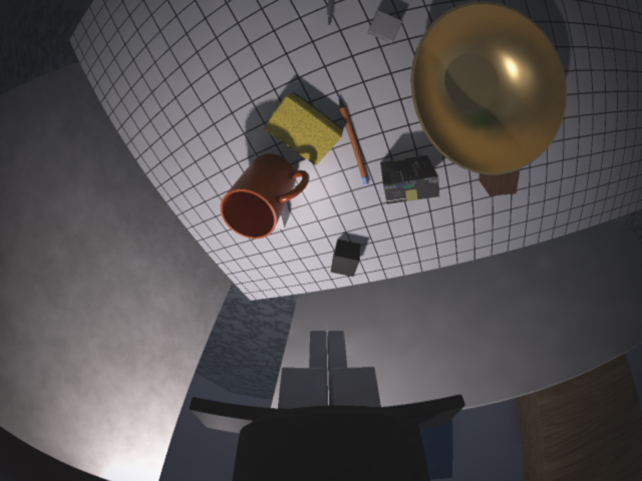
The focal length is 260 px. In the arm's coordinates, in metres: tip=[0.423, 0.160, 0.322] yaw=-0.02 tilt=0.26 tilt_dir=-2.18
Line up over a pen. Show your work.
Pen: pixel (353, 141)
Where the gripper would land: (352, 140)
Gap right in the picture: about 0.001 m
Gap up in the picture: about -0.002 m
Picture right, in the arm's axes = (cos(yaw), sin(yaw)) = (cos(-0.02), sin(-0.02)) = (1.000, -0.020)
Picture up, in the arm's axes = (-sin(yaw), cos(yaw)) = (0.020, 1.000)
Move = gap right * picture right + gap up * picture up = 0.001 * (1.000, -0.020) + (-0.002) * (0.020, 1.000) = (0.001, -0.002) m
New position = tip + move = (0.423, 0.160) + (0.001, -0.002) = (0.424, 0.158) m
Length of the move = sqrt(0.001^2 + (-0.002)^2) = 0.002 m
Already lined up (within 0.02 m)? 0.002 < 0.02, so yes
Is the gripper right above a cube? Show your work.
Cube: pixel (384, 26)
Where the gripper would land: (352, 140)
Gap right in the picture: about 0.028 m
Gap up in the picture: about 0.155 m
Picture right, in the arm's axes = (cos(yaw), sin(yaw)) = (cos(-0.02), sin(-0.02)) = (1.000, -0.020)
Picture up, in the arm's axes = (-sin(yaw), cos(yaw)) = (0.020, 1.000)
Move = gap right * picture right + gap up * picture up = 0.028 * (1.000, -0.020) + 0.155 * (0.020, 1.000) = (0.031, 0.154) m
New position = tip + move = (0.423, 0.160) + (0.031, 0.154) = (0.454, 0.314) m
Length of the move = sqrt(0.031^2 + 0.154^2) = 0.157 m
Lined up (within 0.02 m)? 0.157 >= 0.02, so no
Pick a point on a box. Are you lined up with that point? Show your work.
Box: pixel (409, 179)
Where the gripper would land: (352, 140)
Gap right in the picture: about 0.073 m
Gap up in the picture: about -0.023 m
Picture right, in the arm's axes = (cos(yaw), sin(yaw)) = (cos(-0.02), sin(-0.02)) = (1.000, -0.020)
Picture up, in the arm's axes = (-sin(yaw), cos(yaw)) = (0.020, 1.000)
Move = gap right * picture right + gap up * picture up = 0.073 * (1.000, -0.020) + (-0.023) * (0.020, 1.000) = (0.073, -0.024) m
New position = tip + move = (0.423, 0.160) + (0.073, -0.024) = (0.496, 0.136) m
Length of the move = sqrt(0.073^2 + (-0.024)^2) = 0.077 m
Lined up (within 0.02 m)? 0.077 >= 0.02, so no
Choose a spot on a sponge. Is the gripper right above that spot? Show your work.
Sponge: pixel (304, 128)
Where the gripper would land: (352, 140)
Gap right in the picture: about -0.061 m
Gap up in the picture: about 0.020 m
Picture right, in the arm's axes = (cos(yaw), sin(yaw)) = (cos(-0.02), sin(-0.02)) = (1.000, -0.020)
Picture up, in the arm's axes = (-sin(yaw), cos(yaw)) = (0.020, 1.000)
Move = gap right * picture right + gap up * picture up = -0.061 * (1.000, -0.020) + 0.020 * (0.020, 1.000) = (-0.061, 0.021) m
New position = tip + move = (0.423, 0.160) + (-0.061, 0.021) = (0.362, 0.181) m
Length of the move = sqrt((-0.061)^2 + 0.021^2) = 0.065 m
Lined up (within 0.02 m)? 0.065 >= 0.02, so no
